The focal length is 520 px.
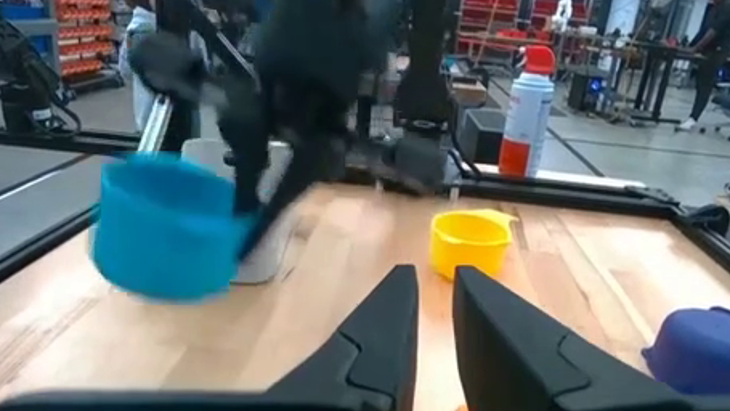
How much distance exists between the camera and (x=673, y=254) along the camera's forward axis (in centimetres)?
59.4

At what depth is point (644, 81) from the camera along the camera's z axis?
181.19 inches

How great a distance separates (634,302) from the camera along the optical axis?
0.48 metres

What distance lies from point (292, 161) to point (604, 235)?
0.49m

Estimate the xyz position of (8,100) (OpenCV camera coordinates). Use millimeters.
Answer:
(-508, -150, 743)

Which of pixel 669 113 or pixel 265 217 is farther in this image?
pixel 669 113

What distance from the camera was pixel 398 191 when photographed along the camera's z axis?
722 mm

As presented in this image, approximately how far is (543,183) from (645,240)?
0.549 ft

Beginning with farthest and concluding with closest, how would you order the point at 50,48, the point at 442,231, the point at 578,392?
the point at 50,48 → the point at 442,231 → the point at 578,392

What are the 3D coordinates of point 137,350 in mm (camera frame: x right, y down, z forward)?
(-159, 101, 363)

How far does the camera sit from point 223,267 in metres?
0.29

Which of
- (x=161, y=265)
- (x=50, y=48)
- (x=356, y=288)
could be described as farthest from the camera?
(x=50, y=48)

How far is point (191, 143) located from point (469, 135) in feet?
6.37

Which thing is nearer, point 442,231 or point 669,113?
point 442,231

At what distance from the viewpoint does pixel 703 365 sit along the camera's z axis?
340 millimetres

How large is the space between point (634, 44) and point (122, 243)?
16.837 feet

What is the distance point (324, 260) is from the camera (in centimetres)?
51.1

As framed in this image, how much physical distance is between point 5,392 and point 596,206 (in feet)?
2.23

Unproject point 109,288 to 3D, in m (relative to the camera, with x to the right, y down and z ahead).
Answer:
(-0.213, 0.069, 0.436)

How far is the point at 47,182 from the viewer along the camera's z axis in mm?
2707

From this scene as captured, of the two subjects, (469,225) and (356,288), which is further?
(469,225)

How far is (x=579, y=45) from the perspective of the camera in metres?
4.62

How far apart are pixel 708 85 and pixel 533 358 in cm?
546.0
